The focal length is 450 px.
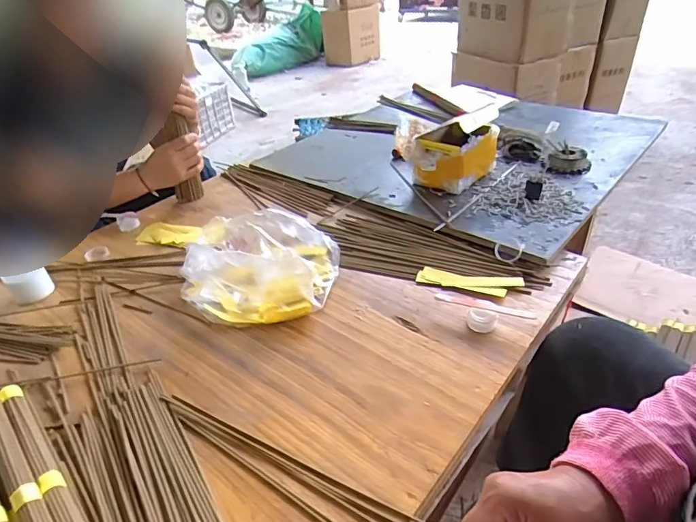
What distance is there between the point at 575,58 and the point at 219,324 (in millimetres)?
1977

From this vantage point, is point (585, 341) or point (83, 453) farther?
point (585, 341)

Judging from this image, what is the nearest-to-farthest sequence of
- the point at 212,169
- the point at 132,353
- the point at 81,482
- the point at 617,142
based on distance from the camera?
the point at 81,482 < the point at 132,353 < the point at 617,142 < the point at 212,169

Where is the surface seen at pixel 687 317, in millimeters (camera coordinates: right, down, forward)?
(839, 141, 1104)

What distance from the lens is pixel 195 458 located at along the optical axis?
1.452 ft

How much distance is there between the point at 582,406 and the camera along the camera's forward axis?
49.5 cm

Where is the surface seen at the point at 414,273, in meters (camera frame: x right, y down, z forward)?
(0.099, 0.019, 0.665)

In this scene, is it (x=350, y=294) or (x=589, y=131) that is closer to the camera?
(x=350, y=294)

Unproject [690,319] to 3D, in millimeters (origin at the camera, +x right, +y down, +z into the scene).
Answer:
(845, 146, 1103)

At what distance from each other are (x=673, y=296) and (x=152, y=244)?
1.255 metres

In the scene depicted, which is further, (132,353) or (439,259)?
(439,259)

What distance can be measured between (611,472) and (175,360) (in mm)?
472

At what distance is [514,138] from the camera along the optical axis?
0.927m

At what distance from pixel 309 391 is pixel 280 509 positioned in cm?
13.0

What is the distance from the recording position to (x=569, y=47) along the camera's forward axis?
6.055 ft

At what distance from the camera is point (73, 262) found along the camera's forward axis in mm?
756

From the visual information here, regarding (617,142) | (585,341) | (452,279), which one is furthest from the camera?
(617,142)

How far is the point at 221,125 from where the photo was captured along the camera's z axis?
2567mm

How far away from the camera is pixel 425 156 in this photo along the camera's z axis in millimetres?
818

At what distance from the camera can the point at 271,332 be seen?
0.587 meters

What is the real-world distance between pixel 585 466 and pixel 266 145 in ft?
7.435

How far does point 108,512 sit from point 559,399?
0.471 metres

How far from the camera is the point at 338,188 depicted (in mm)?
887
